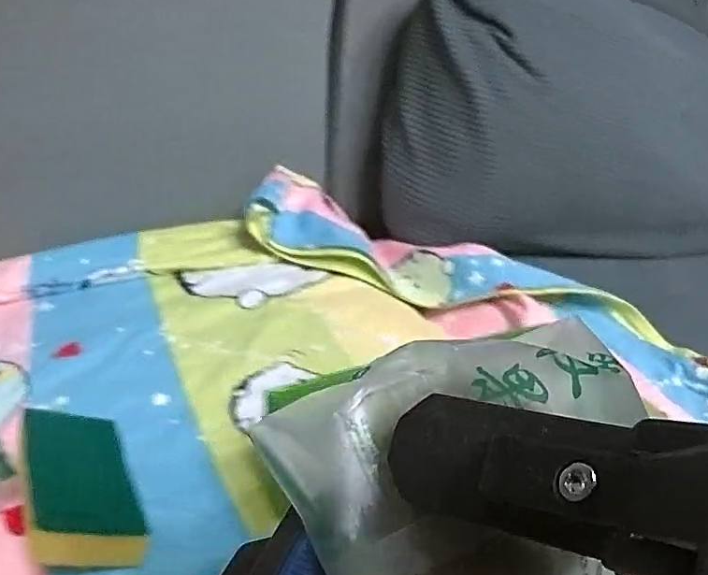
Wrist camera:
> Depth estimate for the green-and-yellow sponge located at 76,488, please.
Around 0.269 metres.
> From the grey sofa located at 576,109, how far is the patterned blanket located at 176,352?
roughly 0.459 metres
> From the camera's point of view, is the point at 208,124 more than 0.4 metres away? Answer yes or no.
Yes.
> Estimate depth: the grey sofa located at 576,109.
Somewhere near 0.562 metres.
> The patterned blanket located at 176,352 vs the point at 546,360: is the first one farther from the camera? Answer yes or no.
Yes.
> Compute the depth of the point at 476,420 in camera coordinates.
Close to 0.082 metres.
